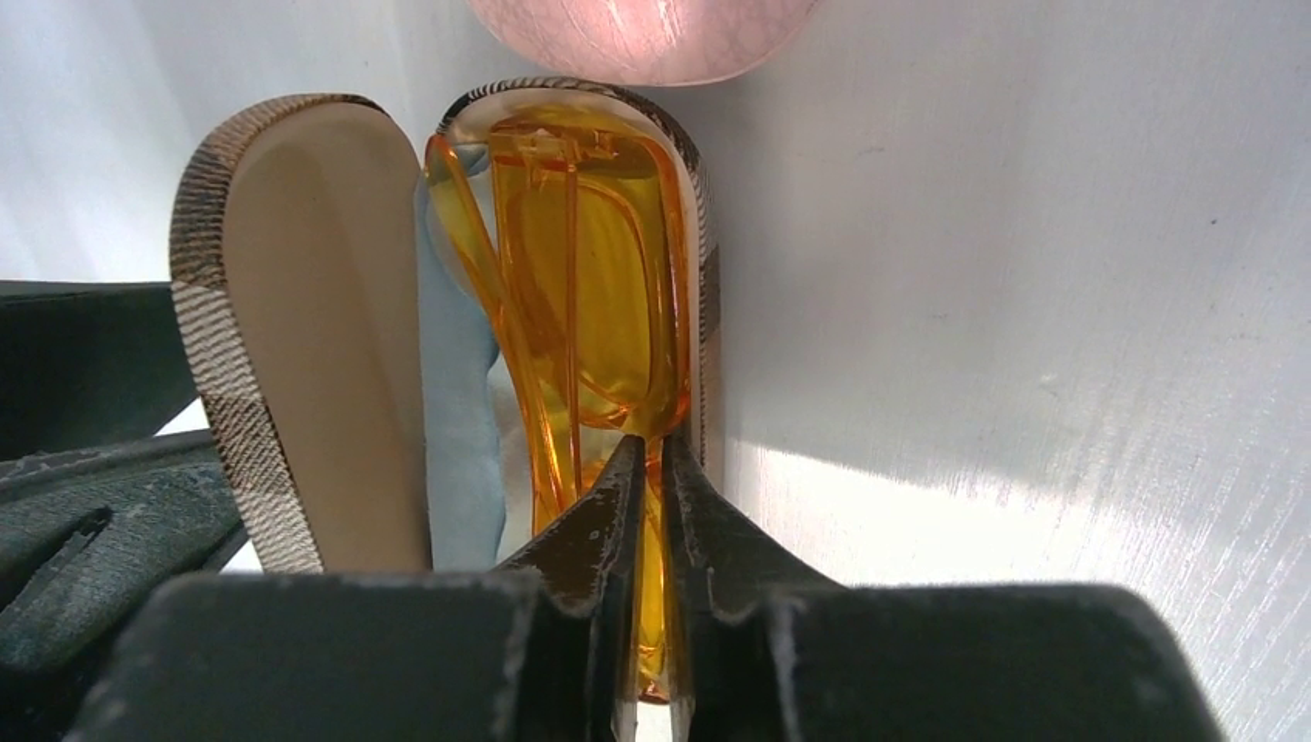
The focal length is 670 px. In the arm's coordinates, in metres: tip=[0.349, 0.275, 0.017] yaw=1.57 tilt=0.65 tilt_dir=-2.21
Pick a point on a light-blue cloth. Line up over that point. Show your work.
Light-blue cloth: at (456, 340)
Where the gripper would land: (675, 426)
Gap right in the image ≈ -0.039 m
Gap up in the image ≈ 0.024 m
Image right, in the arm's axes = (cos(yaw), sin(yaw)) = (cos(1.57), sin(1.57)) = (0.001, 1.000)
Image up, in the arm's axes = (-sin(yaw), cos(yaw)) = (-1.000, 0.001)
Move = gap right * image right + gap up * image up = -0.039 * (0.001, 1.000) + 0.024 * (-1.000, 0.001) = (-0.024, -0.039) m
New position = tip + move = (0.349, 0.275) + (-0.024, -0.039) = (0.325, 0.236) m
Length of the move = sqrt((-0.024)^2 + (-0.039)^2) = 0.046 m
Lined up before the move (within 0.02 m)? 0.046 >= 0.02, so no
